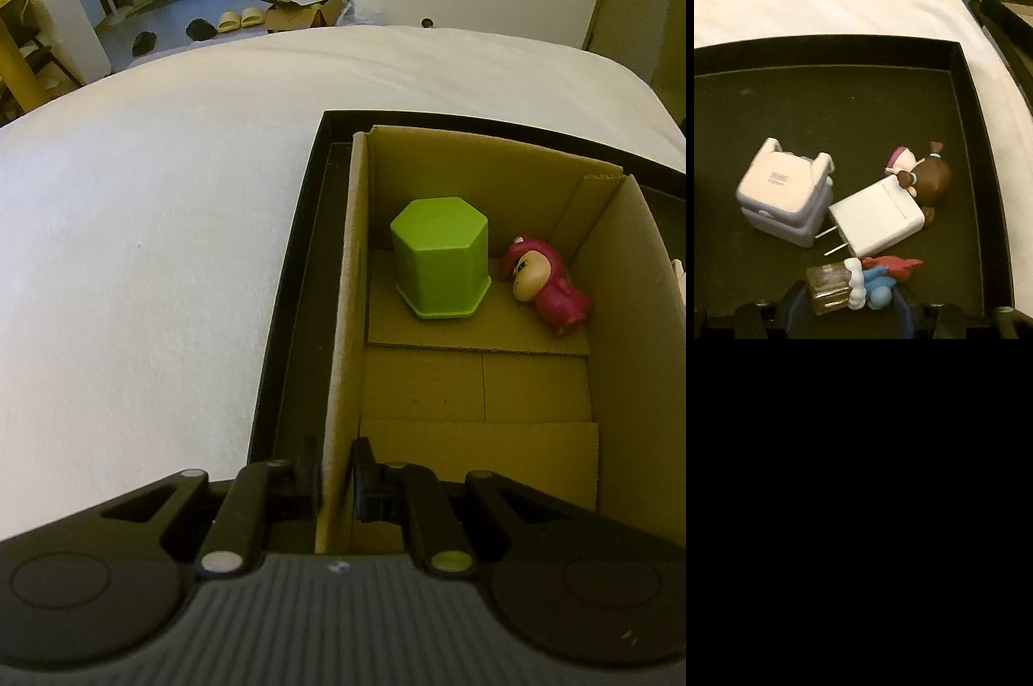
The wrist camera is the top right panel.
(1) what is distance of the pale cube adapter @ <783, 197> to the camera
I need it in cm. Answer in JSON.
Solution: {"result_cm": 15.2}
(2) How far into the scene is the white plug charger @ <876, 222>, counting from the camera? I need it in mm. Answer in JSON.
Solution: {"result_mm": 170}
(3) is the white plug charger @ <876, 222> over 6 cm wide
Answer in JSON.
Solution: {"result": false}
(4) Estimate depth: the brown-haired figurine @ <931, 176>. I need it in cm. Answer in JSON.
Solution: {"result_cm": 17.3}
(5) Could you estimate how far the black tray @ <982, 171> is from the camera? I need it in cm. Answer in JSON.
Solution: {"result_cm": 18.7}
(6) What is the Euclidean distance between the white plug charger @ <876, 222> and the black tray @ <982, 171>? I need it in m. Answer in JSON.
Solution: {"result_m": 0.078}
